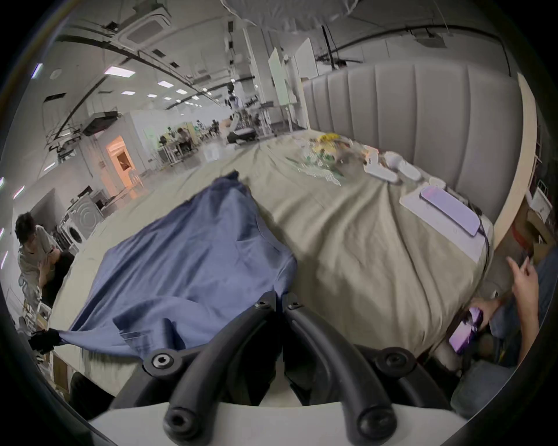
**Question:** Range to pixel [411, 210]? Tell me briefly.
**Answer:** Looks like 26.7 centimeters.

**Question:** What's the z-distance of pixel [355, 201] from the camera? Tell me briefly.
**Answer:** Roughly 32.5 centimeters from the viewpoint.

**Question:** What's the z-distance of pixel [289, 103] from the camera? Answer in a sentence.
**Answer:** I'd say 297.6 centimeters.

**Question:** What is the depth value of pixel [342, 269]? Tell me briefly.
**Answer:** 21.7 centimeters or so.

